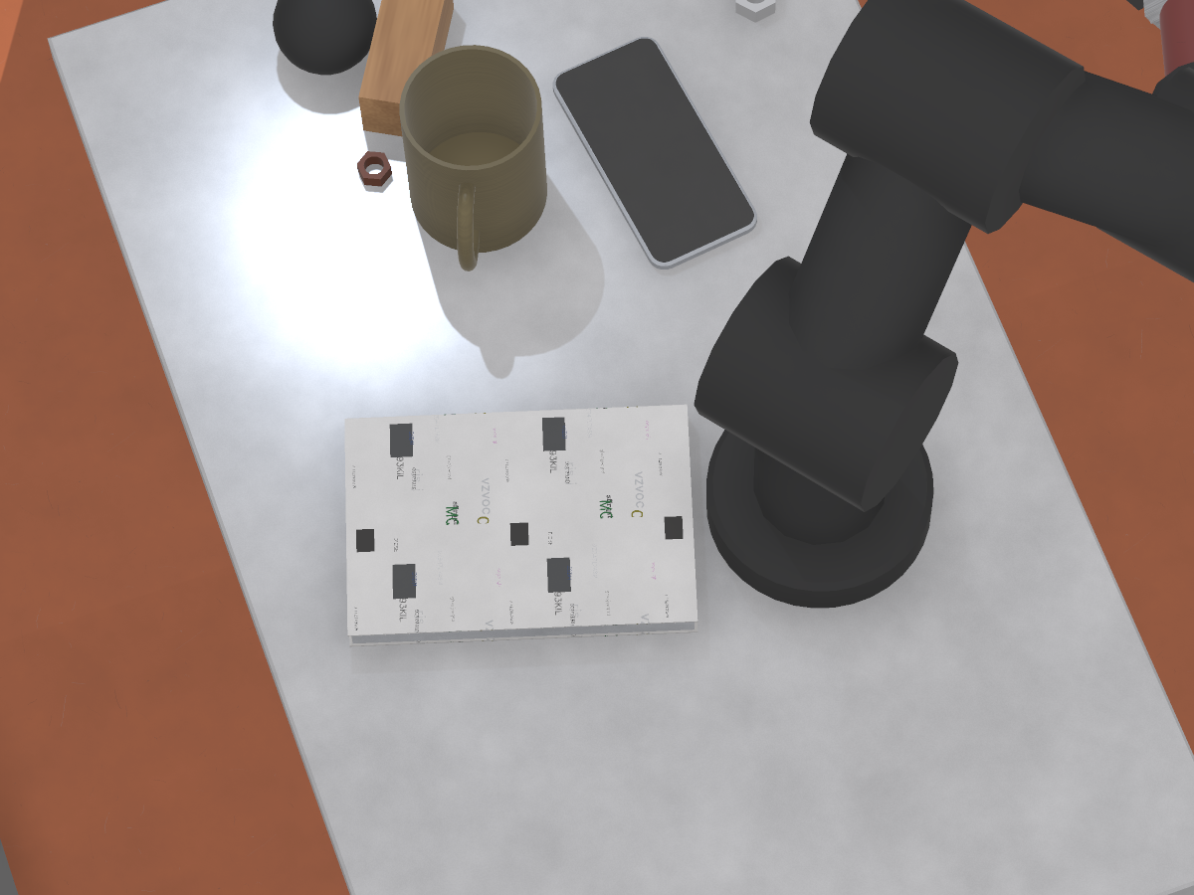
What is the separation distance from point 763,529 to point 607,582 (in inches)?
3.94

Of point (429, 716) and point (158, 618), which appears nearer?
point (429, 716)

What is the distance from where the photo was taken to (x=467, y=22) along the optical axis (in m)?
2.889

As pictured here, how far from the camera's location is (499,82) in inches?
109.60

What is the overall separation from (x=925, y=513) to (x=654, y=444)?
0.571ft

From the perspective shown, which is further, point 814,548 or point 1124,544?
point 1124,544

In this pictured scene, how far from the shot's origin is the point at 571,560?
8.898ft

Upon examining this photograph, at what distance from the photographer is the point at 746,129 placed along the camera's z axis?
112.29 inches

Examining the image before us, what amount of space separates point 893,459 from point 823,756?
213 mm

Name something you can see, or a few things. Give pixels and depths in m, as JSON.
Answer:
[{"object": "phone", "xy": [655, 153], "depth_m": 2.837}, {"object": "book", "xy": [519, 525], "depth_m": 2.722}]

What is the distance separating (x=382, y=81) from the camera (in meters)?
2.821

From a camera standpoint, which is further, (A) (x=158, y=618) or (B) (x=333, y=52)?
(A) (x=158, y=618)

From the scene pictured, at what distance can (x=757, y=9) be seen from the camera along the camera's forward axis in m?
2.873

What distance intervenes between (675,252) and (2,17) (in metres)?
1.027

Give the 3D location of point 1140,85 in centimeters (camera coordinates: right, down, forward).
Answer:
(44.0, -29.3, 360.6)

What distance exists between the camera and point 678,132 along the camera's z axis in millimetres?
2843

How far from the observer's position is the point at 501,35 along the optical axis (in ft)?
9.463

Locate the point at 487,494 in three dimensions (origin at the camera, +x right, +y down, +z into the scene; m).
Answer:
(-0.067, 0.029, 2.731)
